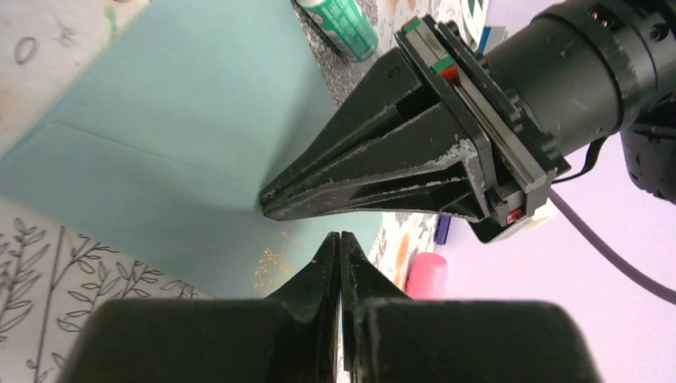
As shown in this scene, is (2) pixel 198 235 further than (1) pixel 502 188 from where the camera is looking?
No

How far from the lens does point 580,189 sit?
0.466 metres

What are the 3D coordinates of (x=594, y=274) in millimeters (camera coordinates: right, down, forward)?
(333, 104, 449)

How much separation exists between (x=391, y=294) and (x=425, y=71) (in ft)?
0.275

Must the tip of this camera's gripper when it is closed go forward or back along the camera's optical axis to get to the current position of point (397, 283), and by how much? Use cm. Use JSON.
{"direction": "forward", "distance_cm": 22.8}

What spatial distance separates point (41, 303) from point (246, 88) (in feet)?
0.288

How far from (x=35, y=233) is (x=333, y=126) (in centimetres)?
9.5

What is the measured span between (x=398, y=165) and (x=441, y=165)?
14 millimetres

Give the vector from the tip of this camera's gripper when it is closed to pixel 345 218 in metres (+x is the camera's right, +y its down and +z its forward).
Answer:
(0.004, -0.003, 0.076)

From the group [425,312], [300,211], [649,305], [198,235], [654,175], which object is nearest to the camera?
[425,312]

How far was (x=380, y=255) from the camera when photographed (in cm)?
30.5

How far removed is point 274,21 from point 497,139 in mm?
94

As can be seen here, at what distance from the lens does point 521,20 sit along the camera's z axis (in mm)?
522

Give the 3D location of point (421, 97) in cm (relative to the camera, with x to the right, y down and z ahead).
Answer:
(3.0, -3.7, 13.0)

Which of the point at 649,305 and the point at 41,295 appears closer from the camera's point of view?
the point at 41,295

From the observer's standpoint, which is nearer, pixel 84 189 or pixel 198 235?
pixel 84 189

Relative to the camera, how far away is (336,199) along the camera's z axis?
14.2 cm

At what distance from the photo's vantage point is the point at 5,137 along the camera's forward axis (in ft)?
0.233

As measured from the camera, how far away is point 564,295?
46.0 cm

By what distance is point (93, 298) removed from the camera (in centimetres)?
9.3

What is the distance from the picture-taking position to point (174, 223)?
0.364ft

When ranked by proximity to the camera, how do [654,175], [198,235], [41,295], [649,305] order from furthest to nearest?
[649,305] → [654,175] → [198,235] → [41,295]

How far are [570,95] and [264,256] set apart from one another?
0.459ft

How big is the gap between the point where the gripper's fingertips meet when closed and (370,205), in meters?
0.022

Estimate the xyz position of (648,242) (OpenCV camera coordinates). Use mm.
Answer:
(385, 60, 428)

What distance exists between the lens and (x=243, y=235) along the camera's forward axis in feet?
0.465

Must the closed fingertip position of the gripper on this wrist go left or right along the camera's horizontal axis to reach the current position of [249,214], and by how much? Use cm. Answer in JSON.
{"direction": "left", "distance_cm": 3.7}
